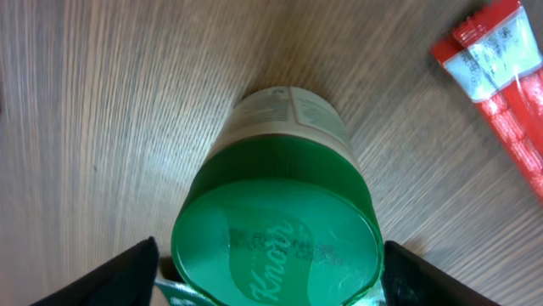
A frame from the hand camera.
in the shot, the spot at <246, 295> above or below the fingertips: below
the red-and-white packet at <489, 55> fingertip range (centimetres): 12.6
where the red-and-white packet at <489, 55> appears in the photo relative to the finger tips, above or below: above
